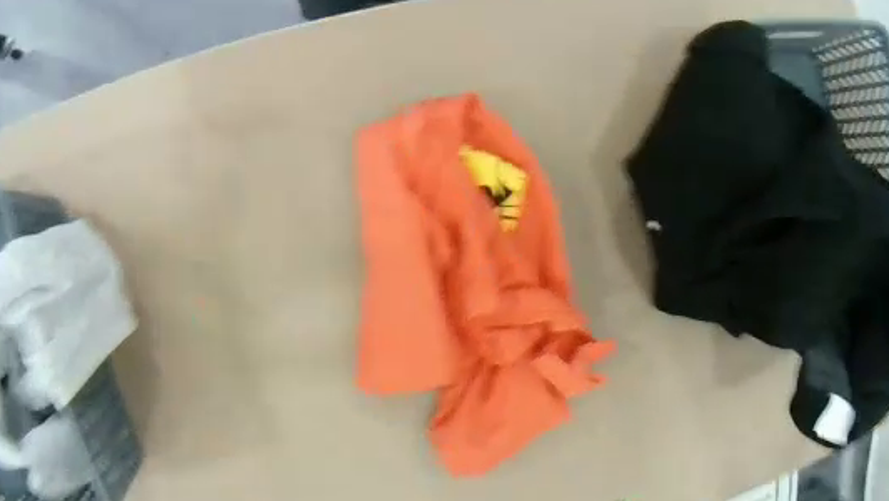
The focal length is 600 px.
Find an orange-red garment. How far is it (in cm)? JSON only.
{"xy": [474, 283], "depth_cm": 48.6}
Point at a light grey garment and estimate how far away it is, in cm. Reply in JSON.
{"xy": [39, 341], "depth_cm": 38.5}
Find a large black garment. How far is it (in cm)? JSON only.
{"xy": [766, 222], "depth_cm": 45.0}
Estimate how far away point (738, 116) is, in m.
0.427
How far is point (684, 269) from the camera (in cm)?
48.6
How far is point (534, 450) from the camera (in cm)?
59.5
